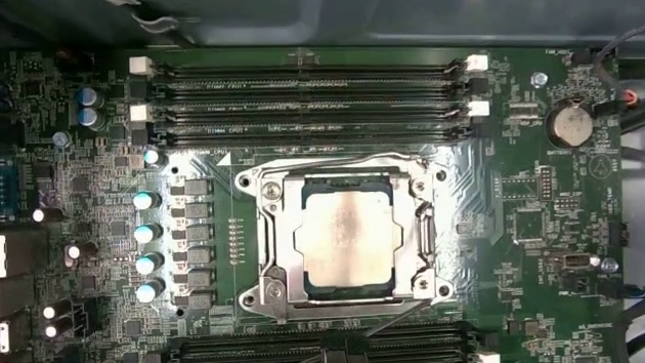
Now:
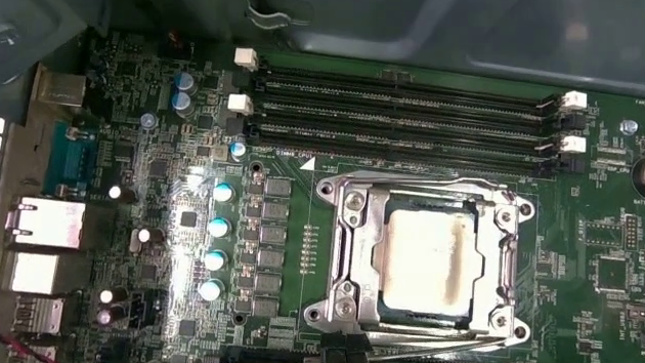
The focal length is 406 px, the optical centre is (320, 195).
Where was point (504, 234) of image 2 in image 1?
[420, 202]
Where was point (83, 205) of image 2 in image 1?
[2, 237]
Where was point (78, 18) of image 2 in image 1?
out of view
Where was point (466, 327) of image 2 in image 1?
[391, 294]
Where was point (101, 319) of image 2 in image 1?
[48, 333]
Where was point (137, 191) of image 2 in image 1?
[64, 208]
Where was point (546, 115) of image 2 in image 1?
[453, 79]
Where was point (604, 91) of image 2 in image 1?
[513, 45]
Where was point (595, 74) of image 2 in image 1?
[499, 31]
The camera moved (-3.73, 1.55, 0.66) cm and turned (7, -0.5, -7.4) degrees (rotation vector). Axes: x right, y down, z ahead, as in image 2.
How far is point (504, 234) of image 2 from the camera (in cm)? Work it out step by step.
Match in image 1: (420, 202)
Lens distortion: small
Corrected for the turn = (420, 202) rotated by (-7, 0.5, 7.4) degrees = (420, 265)
Disparity in x = 420 - 504 = -84 px
Pixels from centre = 420 - 320 = 100 px
Depth = (focal length × move right - pixels from centre × move ahead) / disparity = (406 × (-3.73) - 100 × 0.66) / (-84) = (-1514.38 - 66) / (-84) = -1580.38 / (-84) = 18.8 cm
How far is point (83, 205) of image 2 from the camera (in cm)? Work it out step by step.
Match in image 1: (2, 237)
Lens distortion: small
Corrected for the turn = (2, 237) rotated by (-7, 0.5, 7.4) degrees = (-3, 246)
Disparity in x = -3 - 83 = -86 px
Pixels from centre = -3 - 320 = -323 px
Depth = (focal length × move right - pixels from centre × move ahead) / disparity = (406 × (-3.73) - (-323) × 0.66) / (-86) = (-1514.38 - (-213.18)) / (-86) = -1301.2 / (-86) = 15.1 cm
